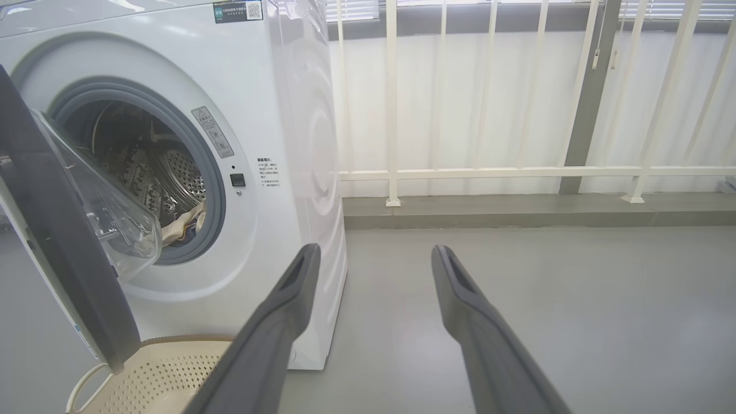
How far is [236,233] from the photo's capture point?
0.516m

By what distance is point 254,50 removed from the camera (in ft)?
1.221

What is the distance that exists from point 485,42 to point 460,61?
0.397 ft

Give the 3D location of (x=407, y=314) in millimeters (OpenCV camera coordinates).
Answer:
(125, 248, 819)

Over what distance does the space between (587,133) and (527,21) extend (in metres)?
0.554

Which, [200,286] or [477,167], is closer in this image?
[200,286]

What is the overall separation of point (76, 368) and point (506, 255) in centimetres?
136.6

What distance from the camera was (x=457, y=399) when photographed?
57.8 centimetres

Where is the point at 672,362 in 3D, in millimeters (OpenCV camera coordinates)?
(716, 311, 609)

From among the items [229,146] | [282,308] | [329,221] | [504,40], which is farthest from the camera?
[504,40]

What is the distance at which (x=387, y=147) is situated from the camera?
1.387 m

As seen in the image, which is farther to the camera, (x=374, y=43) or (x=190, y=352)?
(x=374, y=43)

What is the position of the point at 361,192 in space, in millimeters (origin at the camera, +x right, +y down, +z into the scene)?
(-17, -193, 1502)

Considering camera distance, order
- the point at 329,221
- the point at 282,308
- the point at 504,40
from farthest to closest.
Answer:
the point at 504,40 > the point at 329,221 > the point at 282,308

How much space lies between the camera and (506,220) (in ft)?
4.184

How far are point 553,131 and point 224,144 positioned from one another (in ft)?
4.678

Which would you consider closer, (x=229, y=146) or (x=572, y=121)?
(x=229, y=146)

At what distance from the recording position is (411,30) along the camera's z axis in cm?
119.7

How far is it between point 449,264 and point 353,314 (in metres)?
0.780

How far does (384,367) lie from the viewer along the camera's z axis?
66.3 cm

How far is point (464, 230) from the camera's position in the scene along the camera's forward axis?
1.294 metres

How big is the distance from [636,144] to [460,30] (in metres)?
0.946

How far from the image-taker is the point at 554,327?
73.9 cm
